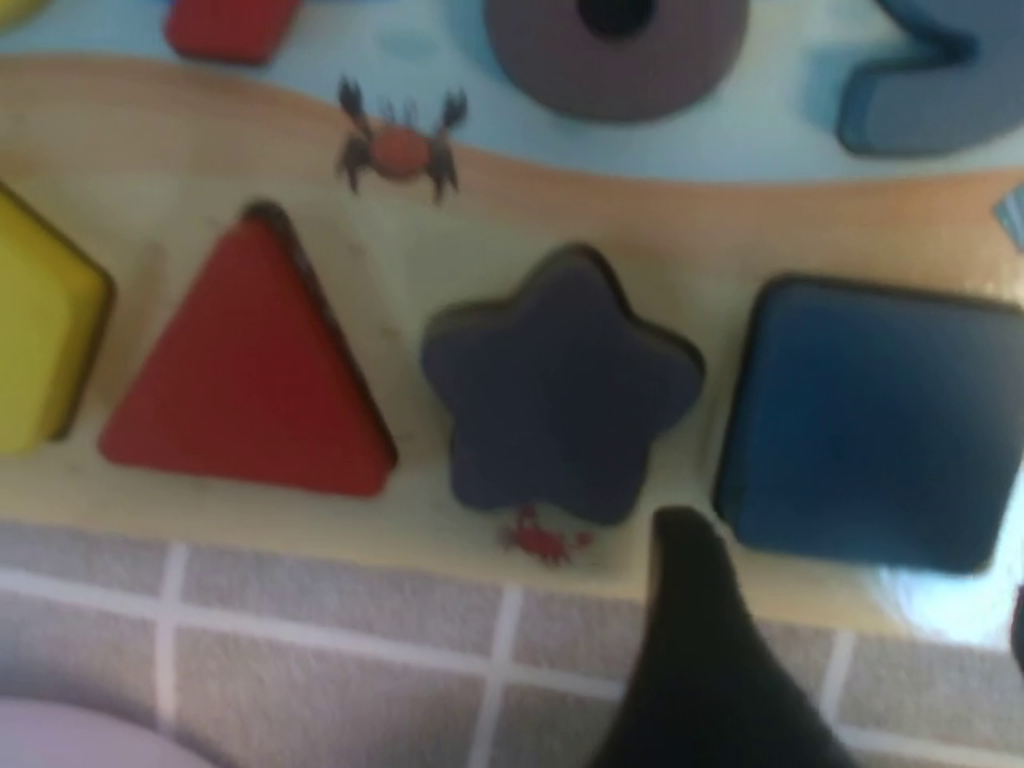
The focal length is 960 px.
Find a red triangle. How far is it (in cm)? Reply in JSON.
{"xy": [250, 372], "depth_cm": 11.9}
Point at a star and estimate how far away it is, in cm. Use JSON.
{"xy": [557, 391], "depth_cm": 11.8}
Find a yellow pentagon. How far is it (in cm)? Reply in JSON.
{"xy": [40, 330], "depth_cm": 11.8}
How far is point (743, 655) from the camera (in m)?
0.080
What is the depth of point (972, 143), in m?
0.110
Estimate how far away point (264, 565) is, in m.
0.139
